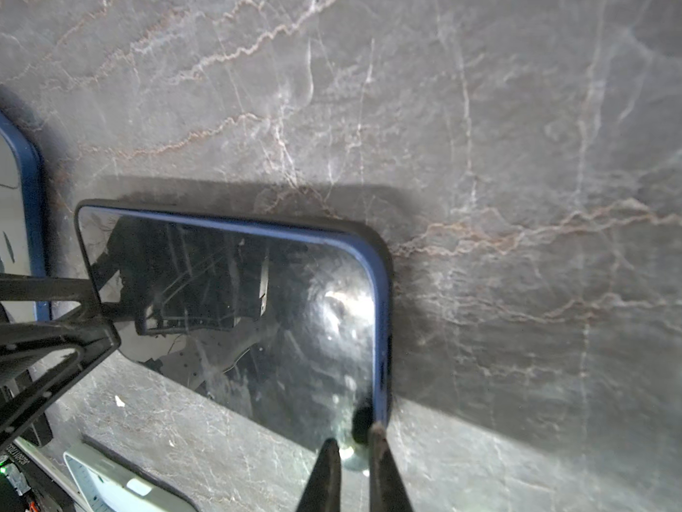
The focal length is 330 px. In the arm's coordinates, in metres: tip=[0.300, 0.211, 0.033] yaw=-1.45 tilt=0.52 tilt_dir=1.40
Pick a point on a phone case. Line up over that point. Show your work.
Phone case: pixel (387, 273)
Spot straight below the gripper: (366, 429)
Error right in the image ~ 0.002 m
Error up in the image ~ 0.046 m
Image right, in the arm's axes = (cos(yaw), sin(yaw)) = (cos(-1.45), sin(-1.45)) = (0.121, -0.993)
Image up, in the arm's axes = (-sin(yaw), cos(yaw)) = (0.993, 0.121)
Move = error right * image right + error up * image up = 0.002 * (0.121, -0.993) + 0.046 * (0.993, 0.121) = (0.046, 0.004) m
Goal = tip + move = (0.300, 0.211) + (0.046, 0.004) = (0.346, 0.215) m
Distance to move = sqrt(0.046**2 + 0.004**2) = 0.046 m
Lined up already (within 0.02 m)? 0.046 >= 0.02, so no
